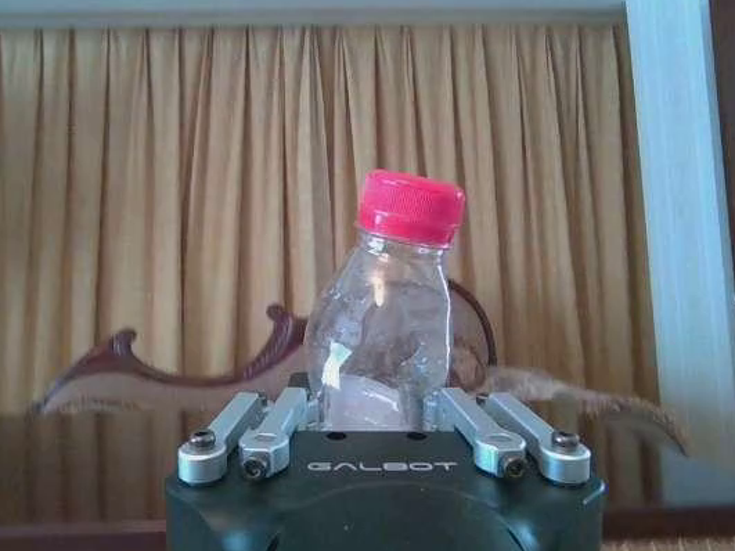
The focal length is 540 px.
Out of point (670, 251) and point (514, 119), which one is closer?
point (670, 251)

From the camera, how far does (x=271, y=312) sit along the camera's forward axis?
2.010 meters

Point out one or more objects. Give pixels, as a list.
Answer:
- bottle (385, 319)

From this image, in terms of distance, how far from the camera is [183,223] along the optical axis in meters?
2.507

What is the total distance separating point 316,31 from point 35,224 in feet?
5.394

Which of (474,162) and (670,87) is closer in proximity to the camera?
(670,87)

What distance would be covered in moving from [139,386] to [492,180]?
6.018 ft

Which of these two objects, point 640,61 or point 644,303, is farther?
point 644,303

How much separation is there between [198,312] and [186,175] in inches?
25.82

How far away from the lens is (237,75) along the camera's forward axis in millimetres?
2585

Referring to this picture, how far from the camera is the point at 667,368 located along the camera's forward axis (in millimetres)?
2195

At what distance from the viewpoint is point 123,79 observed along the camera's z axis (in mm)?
2534

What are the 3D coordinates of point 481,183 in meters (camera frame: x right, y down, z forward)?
(0.554, -0.453, 2.678)

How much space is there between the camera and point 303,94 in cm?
258.6

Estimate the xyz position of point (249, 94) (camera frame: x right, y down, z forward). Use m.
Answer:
(-0.576, -0.886, 2.598)

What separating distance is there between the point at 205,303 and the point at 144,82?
112.4 centimetres

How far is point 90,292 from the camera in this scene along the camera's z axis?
8.041 ft

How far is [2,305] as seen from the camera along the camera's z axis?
2.404m
